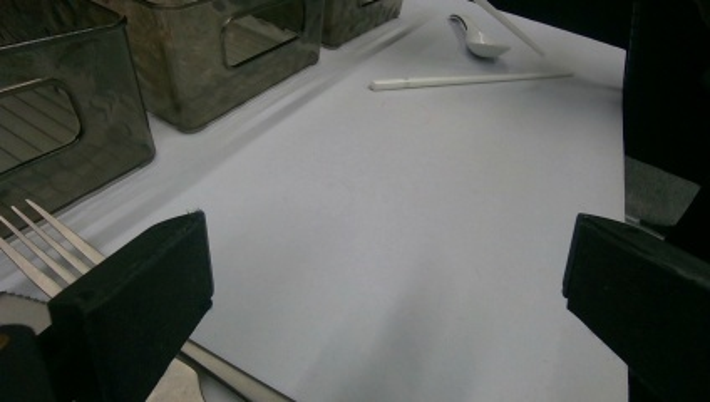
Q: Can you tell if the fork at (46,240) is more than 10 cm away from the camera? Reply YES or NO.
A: YES
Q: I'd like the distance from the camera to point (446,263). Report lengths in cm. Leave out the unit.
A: 19.3
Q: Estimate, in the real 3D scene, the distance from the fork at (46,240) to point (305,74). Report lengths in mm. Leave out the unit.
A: 213
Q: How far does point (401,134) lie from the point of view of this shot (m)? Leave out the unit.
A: 0.268
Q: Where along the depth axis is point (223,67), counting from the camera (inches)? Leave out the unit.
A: 8.9
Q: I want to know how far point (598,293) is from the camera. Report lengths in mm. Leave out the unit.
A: 76
